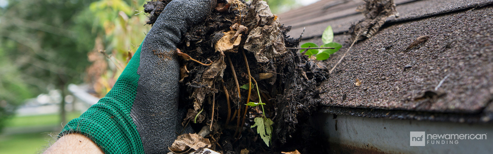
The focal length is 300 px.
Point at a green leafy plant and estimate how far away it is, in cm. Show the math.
Location: (262, 120)
Endpoints: (252, 86), (268, 145)
Apparent span = sqrt((268 - 252)**2 + (145 - 86)**2) = 61 px
Physical span ~ 8.0 cm
Distance = focal length * physical span / apparent span = 300 * 8.0 / 61 = 39.3 cm
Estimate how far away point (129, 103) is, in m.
0.380
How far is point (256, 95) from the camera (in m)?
0.406
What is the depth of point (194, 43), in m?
0.406
